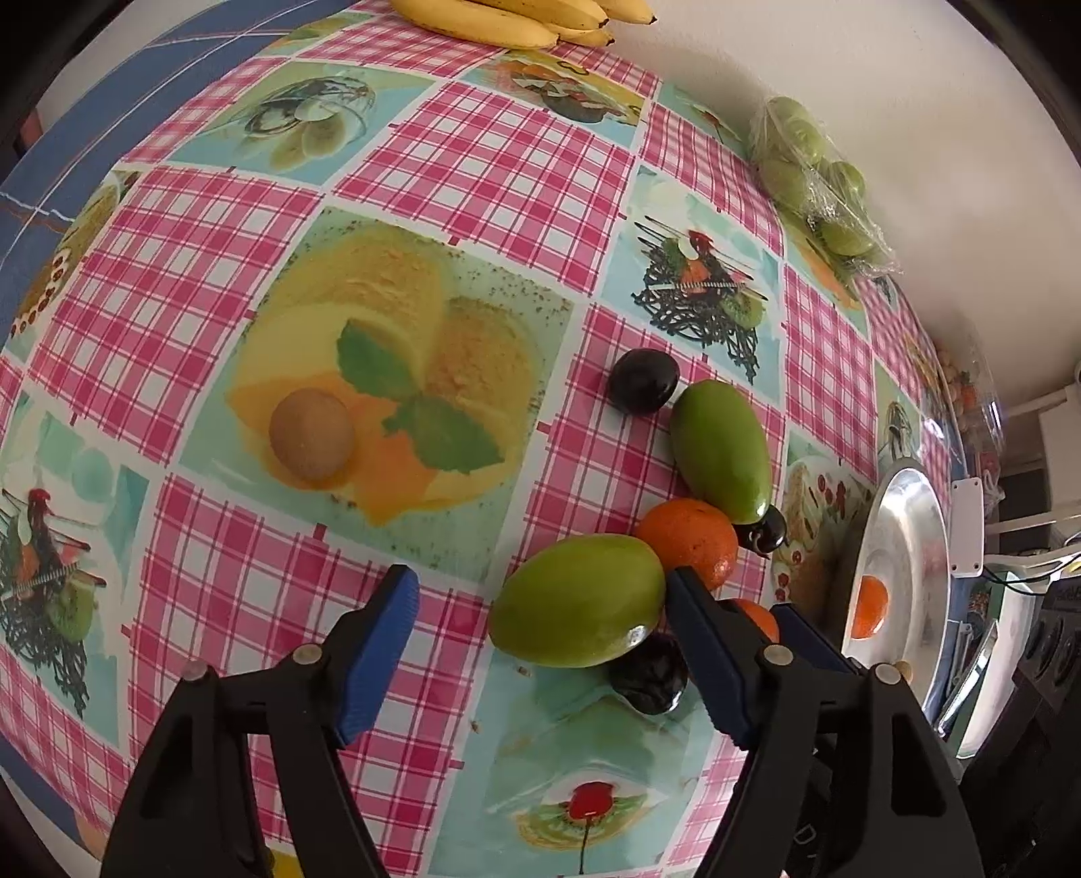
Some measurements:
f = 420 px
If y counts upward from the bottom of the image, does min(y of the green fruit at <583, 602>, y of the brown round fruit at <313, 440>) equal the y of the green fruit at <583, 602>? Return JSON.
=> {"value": "yes"}
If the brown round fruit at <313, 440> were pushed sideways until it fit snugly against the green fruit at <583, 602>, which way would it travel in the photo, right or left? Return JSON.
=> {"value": "right"}
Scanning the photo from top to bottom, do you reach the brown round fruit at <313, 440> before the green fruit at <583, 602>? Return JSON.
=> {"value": "yes"}
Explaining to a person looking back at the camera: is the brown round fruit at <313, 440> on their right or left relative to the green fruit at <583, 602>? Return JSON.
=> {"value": "right"}
